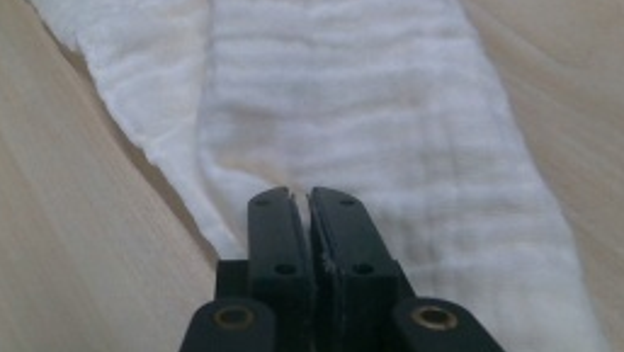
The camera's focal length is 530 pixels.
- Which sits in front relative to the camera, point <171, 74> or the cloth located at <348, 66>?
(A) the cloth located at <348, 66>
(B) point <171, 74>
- (A)
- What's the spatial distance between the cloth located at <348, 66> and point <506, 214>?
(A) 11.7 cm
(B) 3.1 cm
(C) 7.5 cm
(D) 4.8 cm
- (D)
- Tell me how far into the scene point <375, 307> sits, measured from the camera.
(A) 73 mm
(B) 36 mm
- (A)
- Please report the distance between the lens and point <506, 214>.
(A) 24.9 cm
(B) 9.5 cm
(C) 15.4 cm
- (B)
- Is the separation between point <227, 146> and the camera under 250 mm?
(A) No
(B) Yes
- (B)
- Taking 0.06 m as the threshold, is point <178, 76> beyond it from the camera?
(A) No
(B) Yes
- (B)
